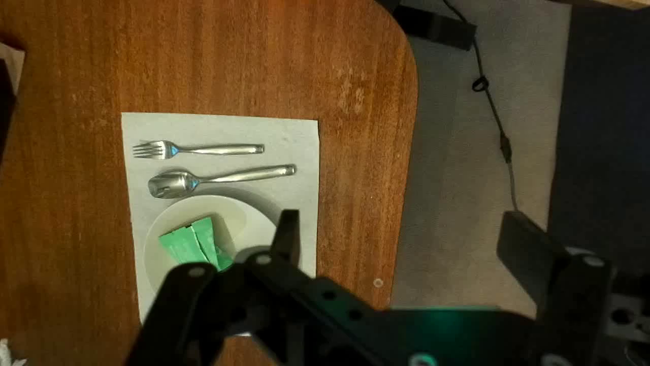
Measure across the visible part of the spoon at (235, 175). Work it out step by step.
Real span ≈ 21.5 cm
Opposite edges: (149, 188), (296, 167)
Apparent span = √((296 - 149)² + (188 - 167)²) = 148 px
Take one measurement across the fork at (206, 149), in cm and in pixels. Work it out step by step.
Real span ≈ 19.0 cm
Opposite edges: (133, 149), (264, 149)
Apparent span = 264 - 133 = 131 px
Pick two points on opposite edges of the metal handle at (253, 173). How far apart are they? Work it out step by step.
Real span ≈ 13.8 cm
Opposite edges: (201, 180), (296, 169)
Apparent span = √((296 - 201)² + (180 - 169)²) = 96 px
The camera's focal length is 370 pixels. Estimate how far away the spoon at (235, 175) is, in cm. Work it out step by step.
Distance = focal length · real span / apparent span = 370 · 21.5 / 148 = 53.8 cm
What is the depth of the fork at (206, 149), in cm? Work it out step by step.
Distance = focal length · real span / apparent span = 370 · 19.0 / 131 = 53.7 cm
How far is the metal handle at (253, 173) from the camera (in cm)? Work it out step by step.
Distance = focal length · real span / apparent span = 370 · 13.8 / 96 = 53.2 cm
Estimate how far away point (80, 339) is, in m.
0.628
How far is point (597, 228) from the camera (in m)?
1.187
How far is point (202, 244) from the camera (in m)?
0.540
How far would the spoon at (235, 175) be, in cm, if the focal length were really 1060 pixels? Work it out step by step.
Distance = focal length · real span / apparent span = 1060 · 21.5 / 148 = 154.0 cm
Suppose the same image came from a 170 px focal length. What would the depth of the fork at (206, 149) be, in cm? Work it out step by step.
Distance = focal length · real span / apparent span = 170 · 19.0 / 131 = 24.7 cm
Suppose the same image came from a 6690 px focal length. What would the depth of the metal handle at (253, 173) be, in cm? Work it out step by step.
Distance = focal length · real span / apparent span = 6690 · 13.8 / 96 = 961.7 cm
